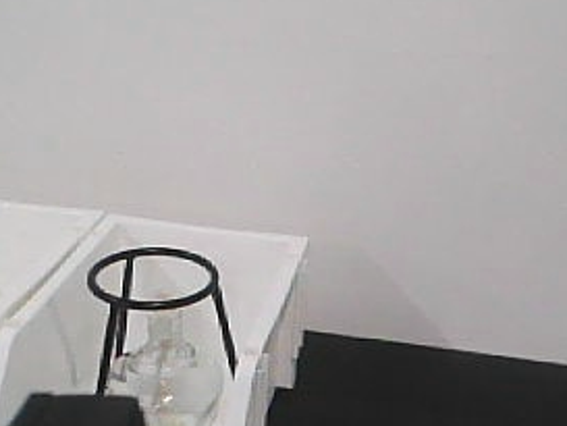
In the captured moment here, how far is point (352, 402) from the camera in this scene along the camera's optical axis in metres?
0.768

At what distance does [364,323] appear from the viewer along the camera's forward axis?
2.796 feet

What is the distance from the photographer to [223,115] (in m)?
0.807

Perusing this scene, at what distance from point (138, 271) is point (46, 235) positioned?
12.8 cm

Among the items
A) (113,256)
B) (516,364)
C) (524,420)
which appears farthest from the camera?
(516,364)

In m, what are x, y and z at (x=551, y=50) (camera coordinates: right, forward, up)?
(0.196, 0.735, 0.119)

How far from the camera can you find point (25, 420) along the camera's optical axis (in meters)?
0.106

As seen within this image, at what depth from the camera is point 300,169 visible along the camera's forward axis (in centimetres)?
81.1

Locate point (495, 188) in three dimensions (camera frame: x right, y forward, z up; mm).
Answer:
(164, 783, 19)

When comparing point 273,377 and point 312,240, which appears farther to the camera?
point 312,240

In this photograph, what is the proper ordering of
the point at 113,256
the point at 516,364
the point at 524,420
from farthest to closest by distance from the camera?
1. the point at 516,364
2. the point at 524,420
3. the point at 113,256

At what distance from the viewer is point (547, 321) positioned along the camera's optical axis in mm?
816

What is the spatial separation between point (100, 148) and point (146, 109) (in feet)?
0.173

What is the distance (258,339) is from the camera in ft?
2.053

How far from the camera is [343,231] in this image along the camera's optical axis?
0.825m

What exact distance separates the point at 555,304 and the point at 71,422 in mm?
748

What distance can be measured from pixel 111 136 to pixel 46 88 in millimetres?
61

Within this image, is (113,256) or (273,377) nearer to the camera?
(113,256)

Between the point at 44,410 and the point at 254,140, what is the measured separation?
70.7 centimetres

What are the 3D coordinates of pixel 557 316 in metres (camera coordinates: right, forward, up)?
(0.220, 0.813, -0.084)

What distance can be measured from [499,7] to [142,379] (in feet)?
1.178

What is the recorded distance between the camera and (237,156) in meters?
0.819

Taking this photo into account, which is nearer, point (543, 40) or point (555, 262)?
point (543, 40)
